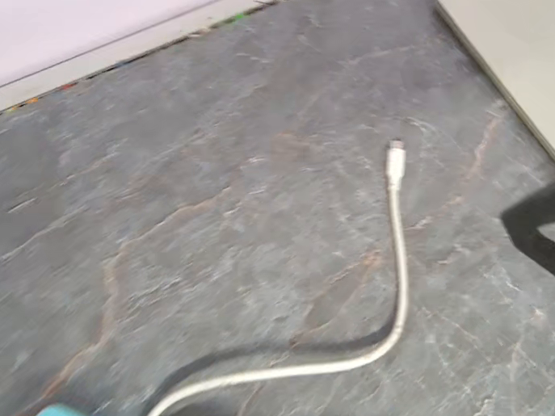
For this image, is point <447, 402> less than 150 mm away from the camera? Return a boolean.

false

What's the depth to point <473, 338>? Answer in millimeters.

about 338 mm

Is point <98, 347> set back farther from the camera than point <391, 4>? Return a boolean.

false

From point <12, 295>, how far is point <98, 347>? Answer in millimeters.

about 65 mm

How much farther off is point <115, 196> than point <548, 415>? Answer in millimeters.

about 53 mm

What distance separates point <12, 295> from the camera? Answer in millimeters.

about 352 mm

Can you estimate how far point <548, 415> is from point <447, 402>? Answer in millimeters.

about 58 mm

Please determine how far apart point <473, 338> and point <391, 4> are. Answer in millimeters.

about 252 mm

